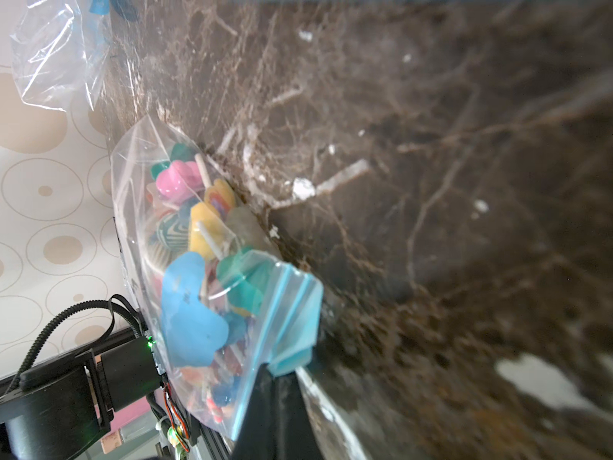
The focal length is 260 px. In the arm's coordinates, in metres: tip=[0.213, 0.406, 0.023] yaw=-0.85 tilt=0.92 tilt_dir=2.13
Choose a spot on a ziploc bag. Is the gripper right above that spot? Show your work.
Ziploc bag: pixel (61, 35)
Going straight down, the gripper lands at: (277, 375)
Gap right in the image ~ -0.235 m
Gap up in the image ~ 0.145 m
Image right, in the arm's axes = (cos(yaw), sin(yaw)) = (cos(-0.85), sin(-0.85)) = (0.660, -0.751)
Image up, in the arm's axes = (-sin(yaw), cos(yaw)) = (0.751, 0.660)
Move = gap right * image right + gap up * image up = -0.235 * (0.660, -0.751) + 0.145 * (0.751, 0.660) = (-0.046, 0.272) m
Goal = tip + move = (0.213, 0.406) + (-0.046, 0.272) = (0.167, 0.678) m
Distance to move = sqrt((-0.046)**2 + 0.272**2) = 0.276 m
Lined up (within 0.02 m)? 0.276 >= 0.02, so no
